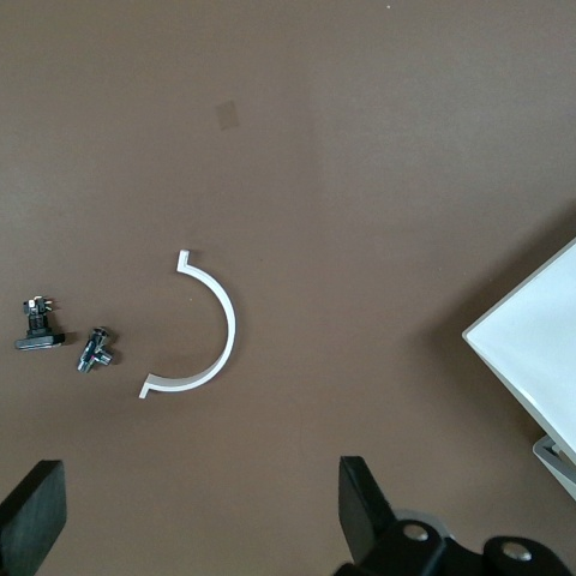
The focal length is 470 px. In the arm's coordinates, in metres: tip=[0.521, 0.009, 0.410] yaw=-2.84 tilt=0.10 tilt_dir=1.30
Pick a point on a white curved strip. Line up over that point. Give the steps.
White curved strip: at (154, 383)
Going straight down, the gripper lands at: (244, 285)
Error right in the image ≈ -0.116 m
Error up in the image ≈ -0.124 m
Image right, in the arm's axes = (cos(yaw), sin(yaw)) = (cos(-2.84), sin(-2.84)) = (-0.955, -0.297)
Image up, in the arm's axes = (-sin(yaw), cos(yaw)) = (0.297, -0.955)
Move = error right × image right + error up × image up = -0.116 × (-0.955, -0.297) + (-0.124) × (0.297, -0.955) = (0.074, 0.153) m
Goal = tip + move = (0.521, 0.009) + (0.074, 0.153) = (0.595, 0.162) m
Distance to move = √(0.074² + 0.153²) = 0.170 m
Already lined up (within 0.02 m)? 0.170 ≥ 0.02, so no
